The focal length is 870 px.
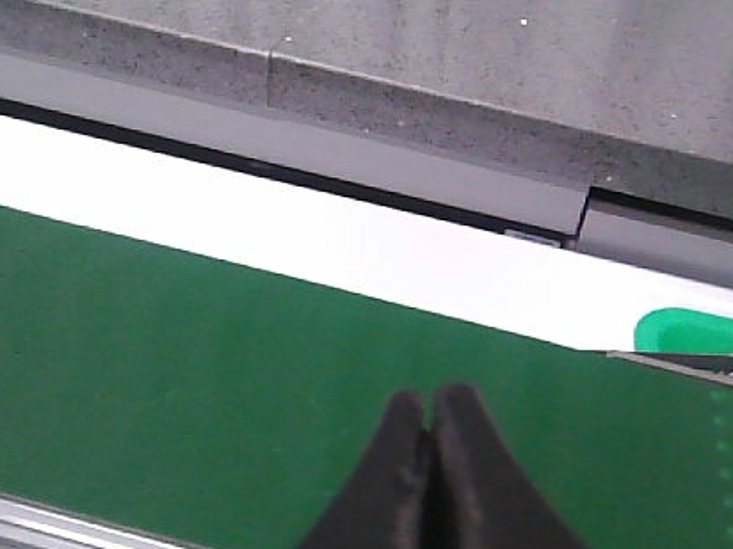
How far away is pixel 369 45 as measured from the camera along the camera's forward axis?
59.5 centimetres

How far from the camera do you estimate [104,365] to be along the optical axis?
1.197 ft

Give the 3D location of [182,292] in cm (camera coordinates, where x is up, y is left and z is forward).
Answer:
(-0.8, 8.3, 40.6)

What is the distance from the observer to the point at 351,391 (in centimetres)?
36.9

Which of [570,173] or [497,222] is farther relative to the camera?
[497,222]

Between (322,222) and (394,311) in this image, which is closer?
(394,311)

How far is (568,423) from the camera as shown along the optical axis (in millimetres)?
367

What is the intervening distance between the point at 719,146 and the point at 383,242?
0.225 meters

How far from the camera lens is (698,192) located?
21.39 inches

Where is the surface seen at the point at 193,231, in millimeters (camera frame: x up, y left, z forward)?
(27, 109, 561)

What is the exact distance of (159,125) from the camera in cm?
61.9

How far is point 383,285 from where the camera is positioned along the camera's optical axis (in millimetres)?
542

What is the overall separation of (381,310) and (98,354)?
12.4cm

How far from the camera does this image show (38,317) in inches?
15.08

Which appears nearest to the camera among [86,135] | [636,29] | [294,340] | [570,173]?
[294,340]

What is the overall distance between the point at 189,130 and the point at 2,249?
22.4 cm

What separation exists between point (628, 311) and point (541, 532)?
49.8 centimetres

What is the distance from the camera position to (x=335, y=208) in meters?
0.602

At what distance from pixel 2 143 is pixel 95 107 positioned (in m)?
0.064

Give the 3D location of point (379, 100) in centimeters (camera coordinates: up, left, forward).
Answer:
(11.3, -0.8, 56.1)

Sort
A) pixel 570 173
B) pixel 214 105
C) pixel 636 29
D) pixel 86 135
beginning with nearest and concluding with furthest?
1. pixel 570 173
2. pixel 214 105
3. pixel 86 135
4. pixel 636 29

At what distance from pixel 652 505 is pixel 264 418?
154 mm

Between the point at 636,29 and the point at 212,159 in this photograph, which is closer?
the point at 212,159
